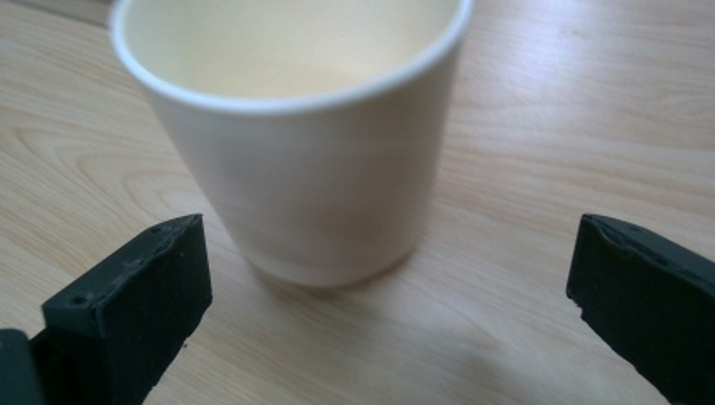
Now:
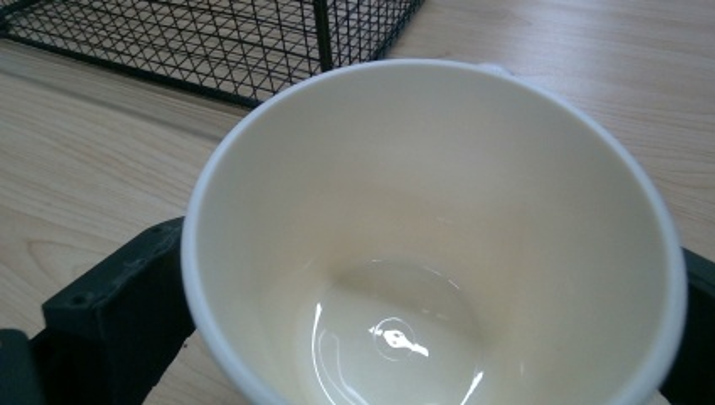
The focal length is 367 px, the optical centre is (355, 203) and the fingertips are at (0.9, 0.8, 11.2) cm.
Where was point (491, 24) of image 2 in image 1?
out of view
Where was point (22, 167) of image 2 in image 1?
[7, 72]
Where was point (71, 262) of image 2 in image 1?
[56, 145]
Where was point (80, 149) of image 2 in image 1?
[61, 57]
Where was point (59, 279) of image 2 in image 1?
[46, 157]
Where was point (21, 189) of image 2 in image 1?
[7, 89]
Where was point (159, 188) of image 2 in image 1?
[134, 88]
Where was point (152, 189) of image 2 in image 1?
[128, 89]
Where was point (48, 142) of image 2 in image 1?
[30, 51]
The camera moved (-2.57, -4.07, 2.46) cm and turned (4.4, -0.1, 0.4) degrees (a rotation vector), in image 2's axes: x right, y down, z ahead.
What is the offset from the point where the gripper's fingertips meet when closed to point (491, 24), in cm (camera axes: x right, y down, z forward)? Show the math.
Match in image 1: out of view, so can't triangulate
Depth by eye ~ 27.0 cm
Right of the camera ~ 10.1 cm
Down from the camera ~ -13.3 cm
Offset = (right, down, depth) - fingertips = (10.1, -13.3, 27.0) - (0.9, 0.8, 11.2) = (9.2, -14.1, 15.8) cm
Between the fingers? no
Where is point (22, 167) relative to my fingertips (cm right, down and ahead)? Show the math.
Match in image 1: (7, 72)
Lens distortion: small
With the camera's turn undone = (7, 72) rotated by (-4.4, 0.1, -0.4) degrees = (16, 106)
Disparity in y = 106 - 167 = -61 px
Pixels from centre = 106 - 203 = -97 px
Depth = (focal length * move down - pixels from centre * move ahead) / disparity = (367 * (-4.07) - (-97) * 2.46) / (-61) = (-1493.69 - (-238.62)) / (-61) = -1255.07 / (-61) = 20.6 cm
Right of the camera ~ -18.9 cm
Down from the camera ~ -2.0 cm
Offset = (right, down, depth) - fingertips = (-18.9, -2.0, 20.6) - (0.9, 0.8, 11.2) = (-19.8, -2.8, 9.4) cm
Between the fingers? no
